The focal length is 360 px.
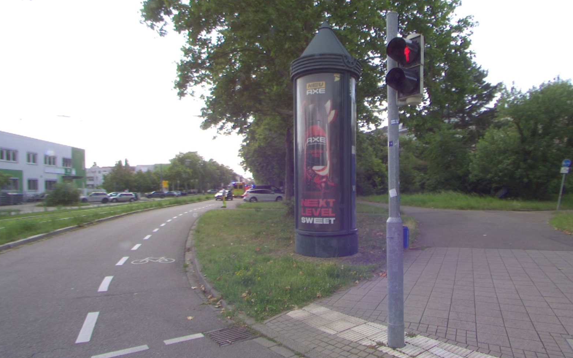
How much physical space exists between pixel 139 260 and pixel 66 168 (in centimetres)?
6604

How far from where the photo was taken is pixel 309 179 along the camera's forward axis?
321 inches

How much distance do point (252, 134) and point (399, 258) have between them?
39665mm

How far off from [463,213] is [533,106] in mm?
9791

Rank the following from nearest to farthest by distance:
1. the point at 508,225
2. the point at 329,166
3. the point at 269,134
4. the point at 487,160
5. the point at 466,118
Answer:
the point at 329,166
the point at 508,225
the point at 487,160
the point at 269,134
the point at 466,118

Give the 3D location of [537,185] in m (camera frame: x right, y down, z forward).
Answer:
(19.20, 0.50, 26.47)

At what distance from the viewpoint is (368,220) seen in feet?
50.3

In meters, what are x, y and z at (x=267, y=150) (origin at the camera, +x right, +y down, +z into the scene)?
(-1.92, -2.80, 37.09)

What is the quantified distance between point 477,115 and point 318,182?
121ft

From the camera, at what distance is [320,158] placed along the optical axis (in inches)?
316

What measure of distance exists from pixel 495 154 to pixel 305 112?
25108 mm

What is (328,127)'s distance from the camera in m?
8.01

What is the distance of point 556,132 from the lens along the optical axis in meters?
24.1

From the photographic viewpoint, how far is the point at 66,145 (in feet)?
212

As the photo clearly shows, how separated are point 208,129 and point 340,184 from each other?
17144mm

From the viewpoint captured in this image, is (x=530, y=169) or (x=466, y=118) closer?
(x=530, y=169)

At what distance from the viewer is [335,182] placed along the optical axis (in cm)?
800

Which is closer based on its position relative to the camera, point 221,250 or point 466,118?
point 221,250

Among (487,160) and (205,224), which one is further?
(487,160)

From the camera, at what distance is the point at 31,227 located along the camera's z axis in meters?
12.4

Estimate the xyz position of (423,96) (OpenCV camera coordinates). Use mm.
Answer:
(1268, -731, 3274)

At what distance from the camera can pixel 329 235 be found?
311 inches

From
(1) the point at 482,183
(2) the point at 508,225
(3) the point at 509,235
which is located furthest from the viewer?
(1) the point at 482,183
